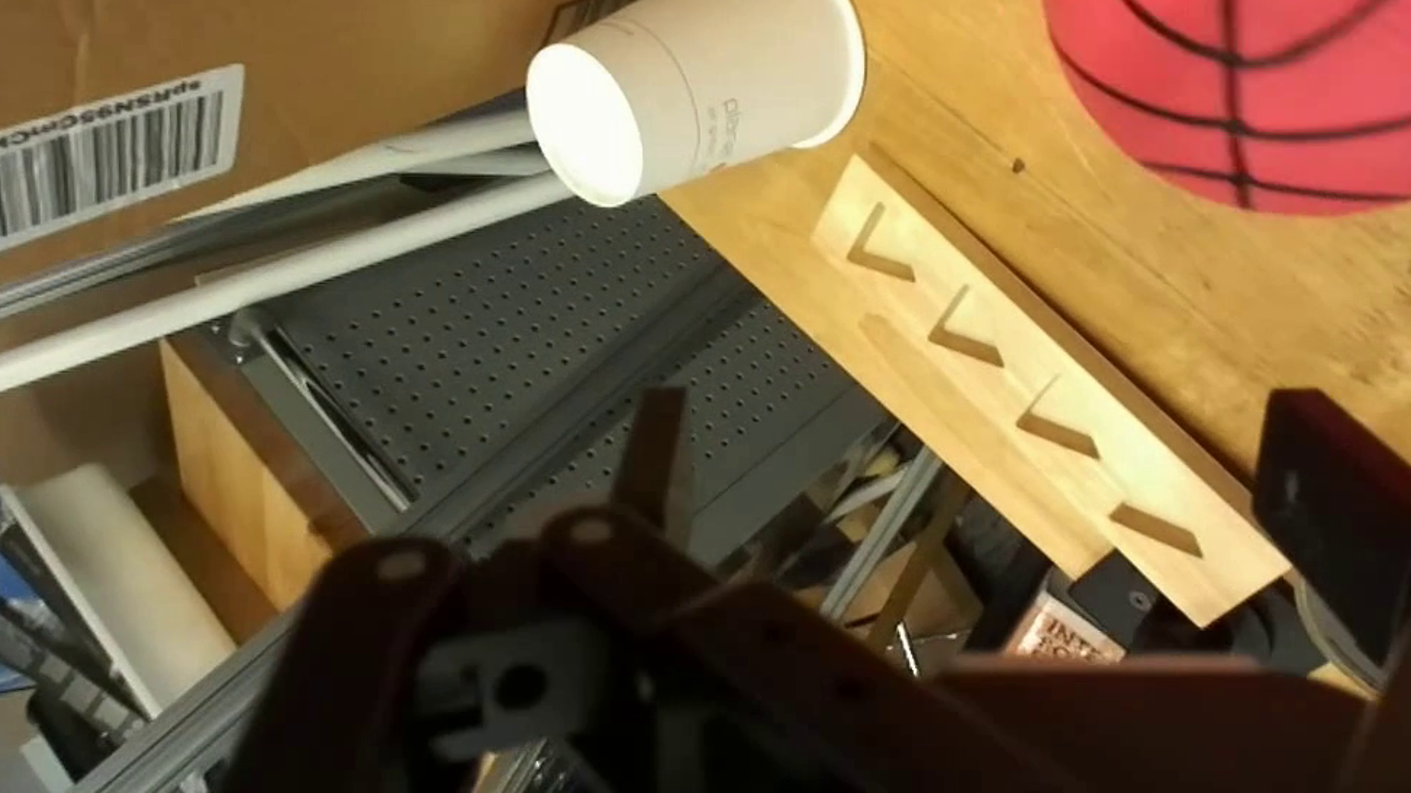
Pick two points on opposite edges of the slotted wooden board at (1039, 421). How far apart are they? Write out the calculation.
Physical size ≈ 21.4 cm
Edge pixels: (819, 219), (1238, 604)
Apparent size = sqrt((1238 - 819)^2 + (604 - 219)^2) = 569 px
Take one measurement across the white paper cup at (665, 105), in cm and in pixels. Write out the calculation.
Physical size ≈ 12.9 cm
Edge pixels: (554, 169), (849, 1)
Apparent size = sqrt((849 - 554)^2 + (169 - 1)^2) = 339 px
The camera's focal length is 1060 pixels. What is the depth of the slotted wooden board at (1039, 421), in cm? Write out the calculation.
Depth = focal length * physical size / apparent size = 1060 * 21.4 / 569 = 39.9 cm
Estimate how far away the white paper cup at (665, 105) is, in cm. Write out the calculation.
Depth = focal length * physical size / apparent size = 1060 * 12.9 / 339 = 40.3 cm
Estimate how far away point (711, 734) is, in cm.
9.5
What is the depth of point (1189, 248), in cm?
36.0
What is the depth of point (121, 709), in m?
1.12
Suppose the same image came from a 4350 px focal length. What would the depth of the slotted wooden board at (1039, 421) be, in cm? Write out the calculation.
Depth = focal length * physical size / apparent size = 4350 * 21.4 / 569 = 163.6 cm
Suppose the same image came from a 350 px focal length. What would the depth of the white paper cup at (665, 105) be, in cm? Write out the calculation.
Depth = focal length * physical size / apparent size = 350 * 12.9 / 339 = 13.3 cm
